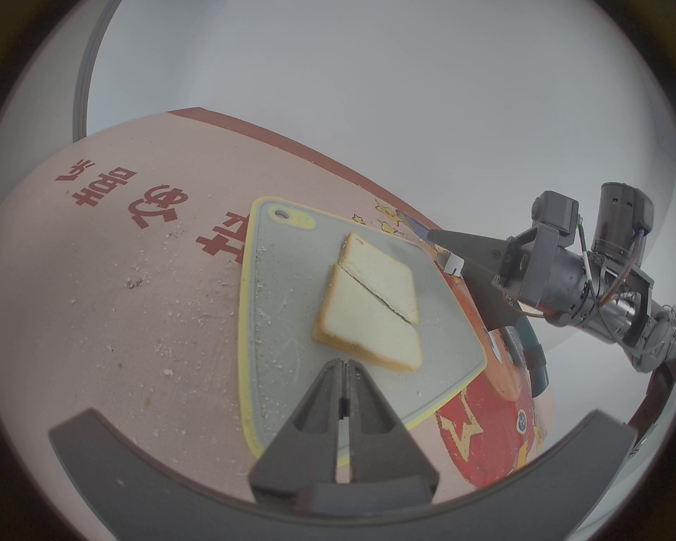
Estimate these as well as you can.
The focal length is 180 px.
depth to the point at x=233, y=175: 16.7 centimetres
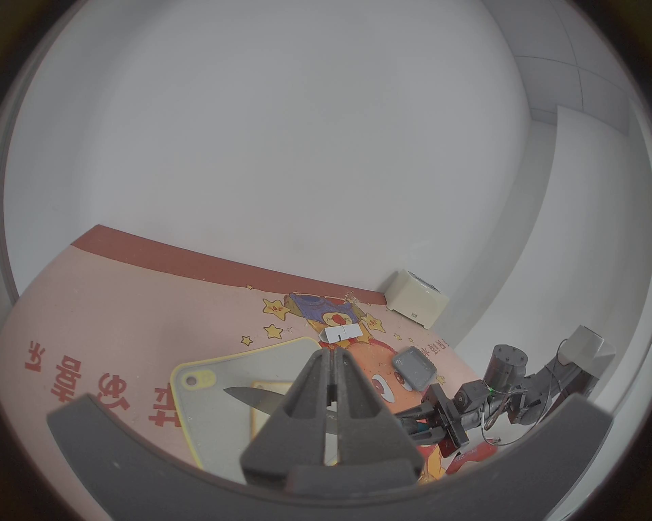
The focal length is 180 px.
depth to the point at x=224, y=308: 30.0 centimetres
